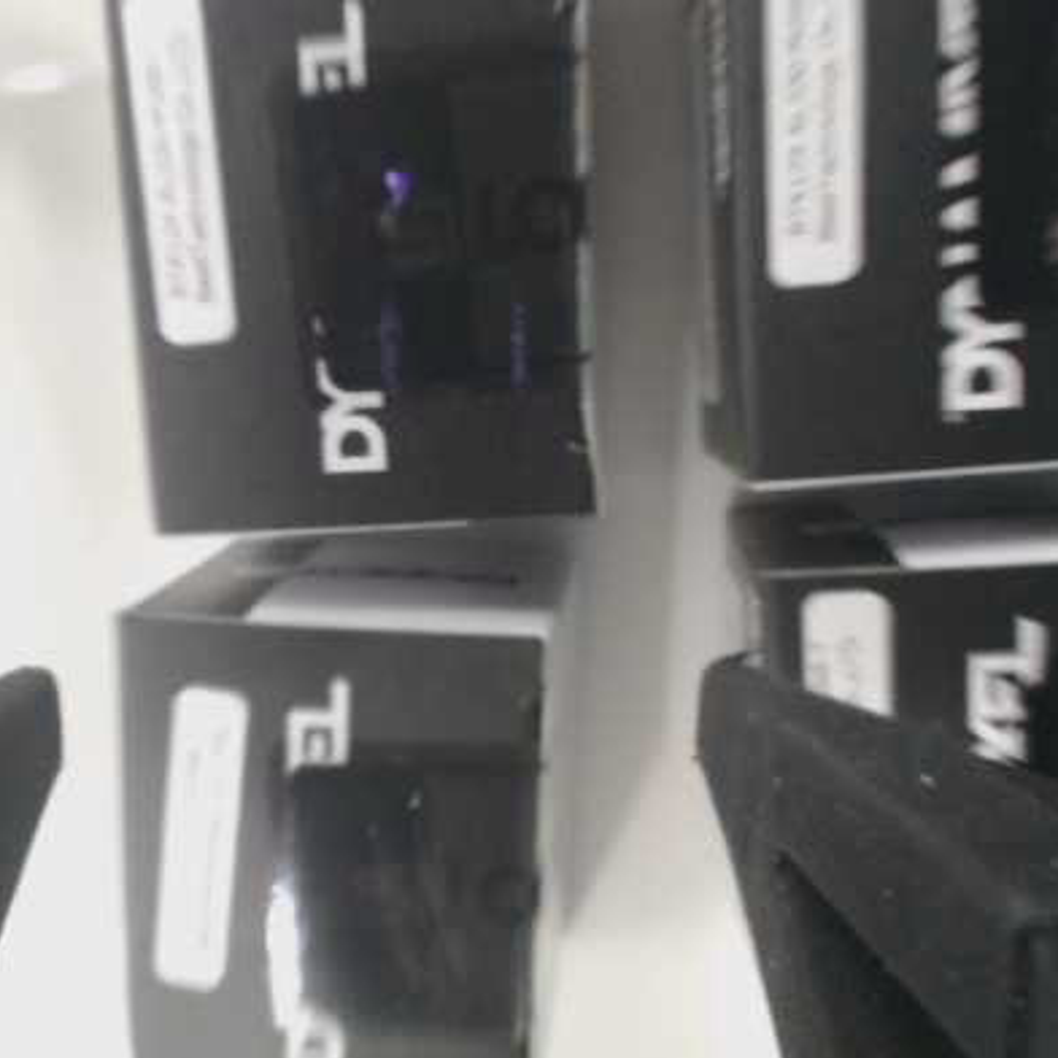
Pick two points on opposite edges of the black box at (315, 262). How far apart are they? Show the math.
Real size ≈ 4.6 cm
Endpoints: (135, 266), (585, 257)
Apparent size = √((585 - 135)² + (266 - 257)²) = 450 px
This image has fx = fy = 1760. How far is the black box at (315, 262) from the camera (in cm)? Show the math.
Distance = focal length · real size / apparent size = 1760 · 4.6 / 450 = 18.0 cm
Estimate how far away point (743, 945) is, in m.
0.25
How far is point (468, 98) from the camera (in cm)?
17.2
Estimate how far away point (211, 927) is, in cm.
19.4
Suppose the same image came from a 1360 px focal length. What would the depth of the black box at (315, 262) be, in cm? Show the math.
Distance = focal length · real size / apparent size = 1360 · 4.6 / 450 = 13.9 cm
